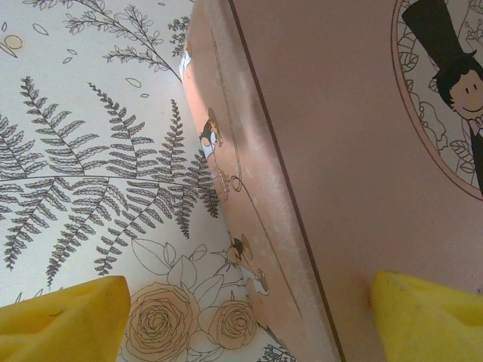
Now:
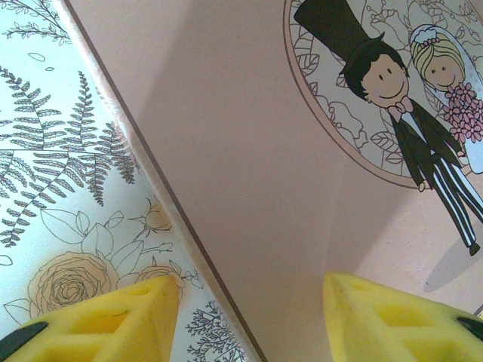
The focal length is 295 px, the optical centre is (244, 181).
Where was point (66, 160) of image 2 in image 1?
[156, 190]
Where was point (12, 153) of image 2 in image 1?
[107, 180]
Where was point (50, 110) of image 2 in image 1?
[143, 138]
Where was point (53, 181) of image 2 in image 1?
[144, 211]
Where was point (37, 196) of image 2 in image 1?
[129, 225]
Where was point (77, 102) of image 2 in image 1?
[169, 132]
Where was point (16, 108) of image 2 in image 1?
[112, 135]
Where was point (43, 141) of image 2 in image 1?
[136, 169]
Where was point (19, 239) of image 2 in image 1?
[111, 268]
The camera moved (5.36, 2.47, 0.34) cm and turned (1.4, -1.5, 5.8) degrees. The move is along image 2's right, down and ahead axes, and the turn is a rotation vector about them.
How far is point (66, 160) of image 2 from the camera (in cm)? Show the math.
In image 1: (156, 190)
Lens distortion: small
Corrected for the turn = (156, 190) rotated by (-1.4, 1.5, -5.8) degrees = (166, 206)
Shift in x = 166 - 66 = 100 px
Pixels from centre = 166 - 244 = -78 px
Depth = (focal length × move right - pixels from centre × move ahead) / shift = (295 × 5.36 - (-78) × 0.34) / 100 = (1581.2 - (-26.52)) / 100 = 1607.72 / 100 = 16.1 cm
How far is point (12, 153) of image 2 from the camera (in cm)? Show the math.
In image 1: (107, 180)
Lens distortion: small
Corrected for the turn = (107, 180) rotated by (-1.4, 1.5, -5.8) degrees = (117, 200)
Shift in x = 117 - 12 = 105 px
Pixels from centre = 117 - 244 = -127 px
Depth = (focal length × move right - pixels from centre × move ahead) / shift = (295 × 5.36 - (-127) × 0.34) / 105 = (1581.2 - (-43.18)) / 105 = 1624.38 / 105 = 15.5 cm
